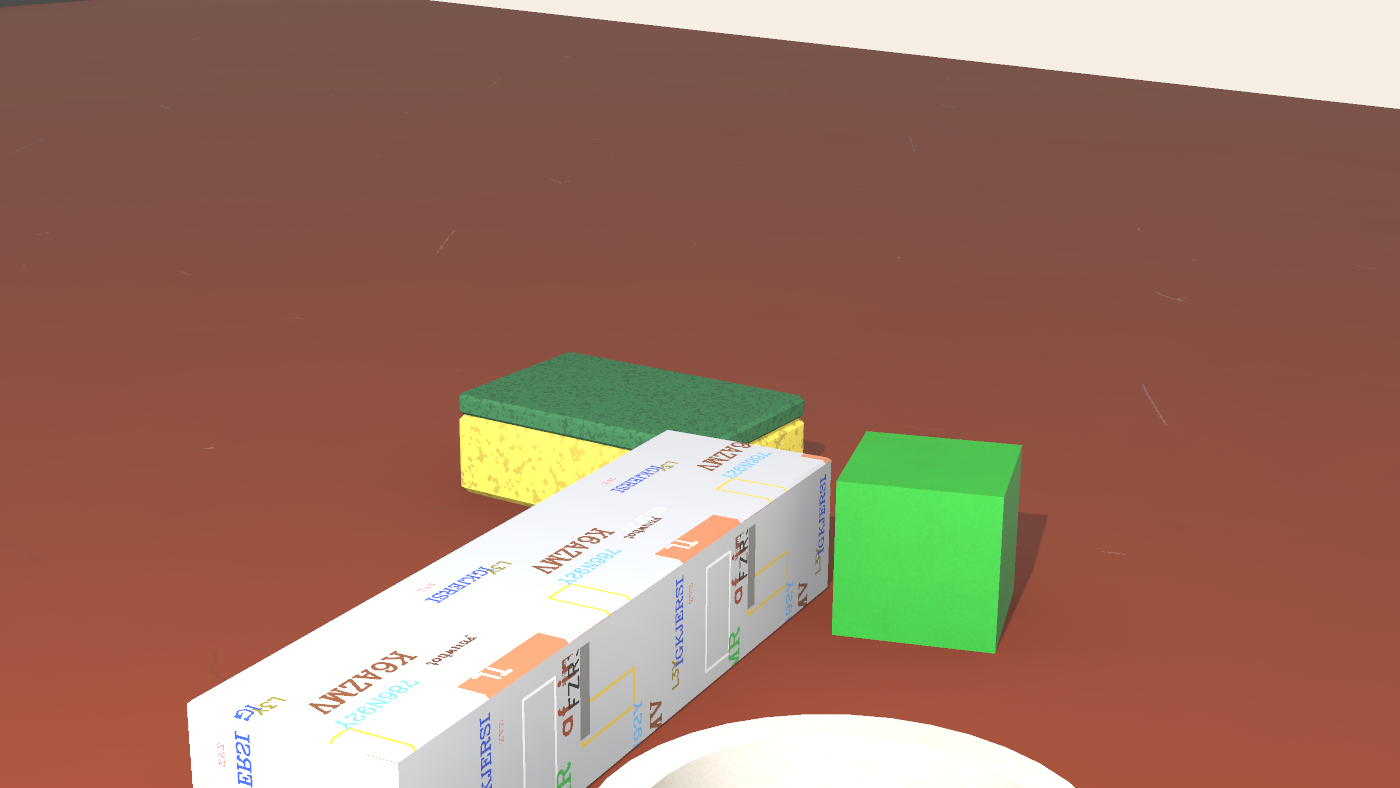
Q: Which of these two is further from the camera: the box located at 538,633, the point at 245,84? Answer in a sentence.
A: Seen from the camera, of the box located at 538,633 and the point at 245,84 the further one is the point at 245,84.
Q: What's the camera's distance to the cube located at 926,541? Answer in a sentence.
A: Relative to the camera, the cube located at 926,541 sits at a depth of 46.6 cm.
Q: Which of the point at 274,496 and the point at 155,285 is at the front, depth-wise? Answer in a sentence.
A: Checking the point at 274,496 against the point at 155,285, the one with less depth is the point at 274,496.
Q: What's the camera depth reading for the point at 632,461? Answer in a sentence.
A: The camera sees the point at 632,461 at a depth of 49.1 cm.
